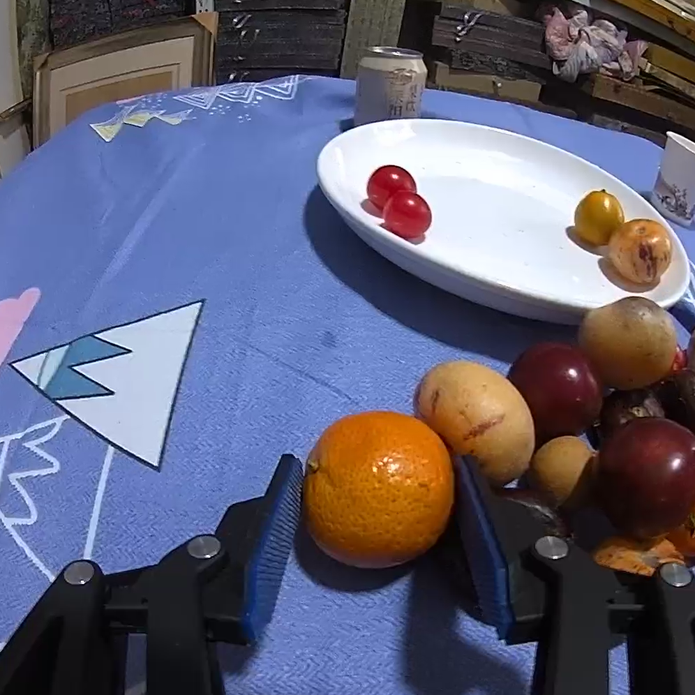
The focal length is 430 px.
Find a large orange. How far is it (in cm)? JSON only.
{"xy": [376, 472], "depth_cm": 10.4}
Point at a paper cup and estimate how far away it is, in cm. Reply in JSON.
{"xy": [690, 169], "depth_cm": 30.6}
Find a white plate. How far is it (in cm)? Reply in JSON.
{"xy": [504, 195], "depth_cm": 30.0}
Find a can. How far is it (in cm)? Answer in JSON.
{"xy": [391, 75], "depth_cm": 31.9}
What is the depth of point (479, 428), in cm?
12.4
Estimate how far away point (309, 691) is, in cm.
9.8
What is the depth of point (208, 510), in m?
0.134
